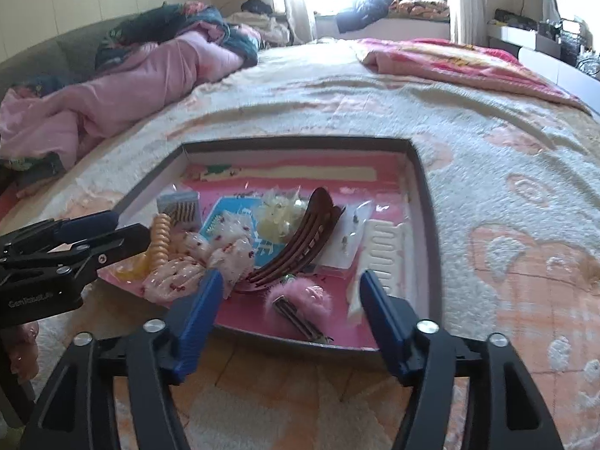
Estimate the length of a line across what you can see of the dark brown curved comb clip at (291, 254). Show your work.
Real span ≈ 7.9 cm
Opposite edges: (267, 287), (332, 201)
Span in pixels = √((332 − 267)² + (287 − 201)²) = 108 px
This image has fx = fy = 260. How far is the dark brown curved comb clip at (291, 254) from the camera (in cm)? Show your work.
Depth = focal length × real span ÷ span in pixels = 260 × 7.9 ÷ 108 = 19.0 cm
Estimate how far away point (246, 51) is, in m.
1.02
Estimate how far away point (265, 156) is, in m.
0.32
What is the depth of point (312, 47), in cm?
130.0
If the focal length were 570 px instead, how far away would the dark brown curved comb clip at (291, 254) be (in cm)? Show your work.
Depth = focal length × real span ÷ span in pixels = 570 × 7.9 ÷ 108 = 41.7 cm
